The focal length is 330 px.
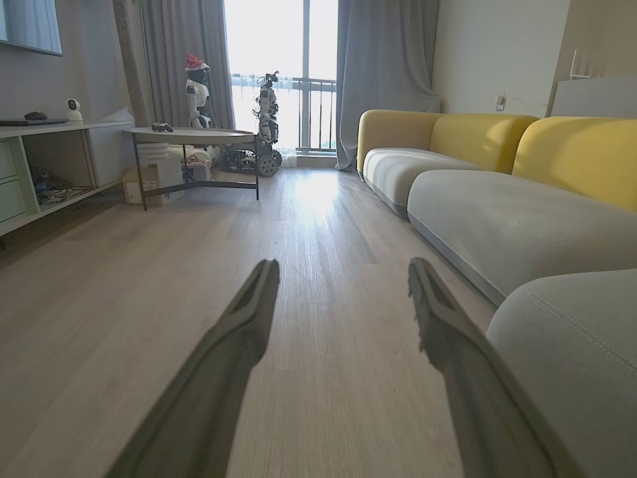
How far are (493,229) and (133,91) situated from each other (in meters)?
2.683

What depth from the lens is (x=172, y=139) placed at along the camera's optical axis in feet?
6.479

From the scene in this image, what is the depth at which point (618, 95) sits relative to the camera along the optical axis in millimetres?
1338

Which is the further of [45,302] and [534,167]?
[534,167]

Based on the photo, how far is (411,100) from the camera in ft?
11.281

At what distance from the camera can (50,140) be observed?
1.764 m

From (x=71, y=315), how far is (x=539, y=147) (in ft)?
6.643

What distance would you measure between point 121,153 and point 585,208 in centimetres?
237.0

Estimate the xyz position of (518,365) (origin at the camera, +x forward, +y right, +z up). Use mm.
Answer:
(526, 340, -217)

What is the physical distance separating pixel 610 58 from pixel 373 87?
2220 mm

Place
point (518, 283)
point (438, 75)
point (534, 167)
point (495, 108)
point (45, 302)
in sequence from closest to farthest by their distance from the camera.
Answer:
point (518, 283) < point (45, 302) < point (534, 167) < point (495, 108) < point (438, 75)

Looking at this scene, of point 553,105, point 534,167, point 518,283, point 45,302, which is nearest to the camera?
point 518,283

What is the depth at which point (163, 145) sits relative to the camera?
2.105m

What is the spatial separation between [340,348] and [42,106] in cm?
218.8

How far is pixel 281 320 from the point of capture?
1027 mm

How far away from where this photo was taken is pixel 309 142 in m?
3.918

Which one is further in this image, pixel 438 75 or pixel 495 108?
pixel 438 75

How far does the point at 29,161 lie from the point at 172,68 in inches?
74.25

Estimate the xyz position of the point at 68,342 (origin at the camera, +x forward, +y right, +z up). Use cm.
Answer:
(93.6, -67.7, -28.1)

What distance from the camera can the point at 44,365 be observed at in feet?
2.802

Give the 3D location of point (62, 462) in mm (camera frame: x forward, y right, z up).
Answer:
(618, -465, -406)

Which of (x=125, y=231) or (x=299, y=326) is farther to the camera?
(x=125, y=231)

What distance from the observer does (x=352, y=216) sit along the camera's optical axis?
205.2 centimetres
